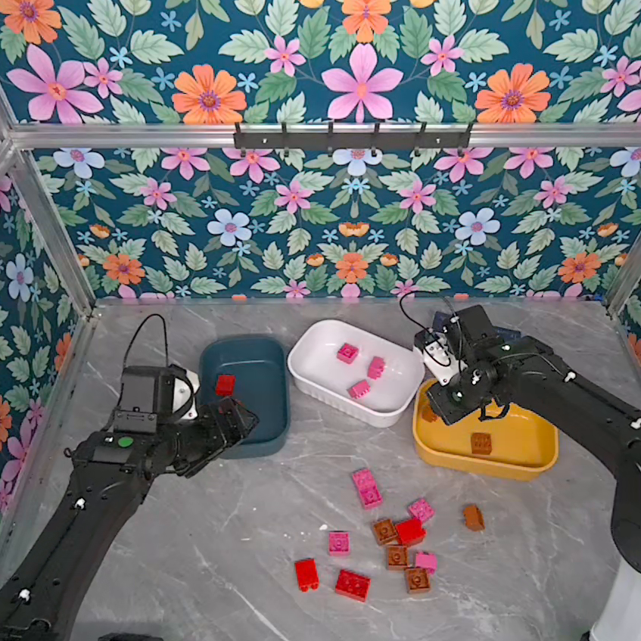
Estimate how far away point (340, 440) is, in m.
1.003
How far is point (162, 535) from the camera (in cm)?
90.3
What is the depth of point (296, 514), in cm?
91.7
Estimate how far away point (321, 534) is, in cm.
89.3
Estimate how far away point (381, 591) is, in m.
0.840
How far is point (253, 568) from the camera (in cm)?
86.5
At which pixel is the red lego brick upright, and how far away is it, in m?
(306, 570), 0.854 m
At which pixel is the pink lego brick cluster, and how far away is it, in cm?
(339, 542), 86.7 cm
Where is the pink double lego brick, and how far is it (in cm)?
(369, 492), 92.5 cm
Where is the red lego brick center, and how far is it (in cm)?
(410, 533), 87.9 cm
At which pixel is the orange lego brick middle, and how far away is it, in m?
(396, 558), 0.857 m
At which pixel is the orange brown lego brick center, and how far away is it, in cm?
(385, 531), 88.7 cm
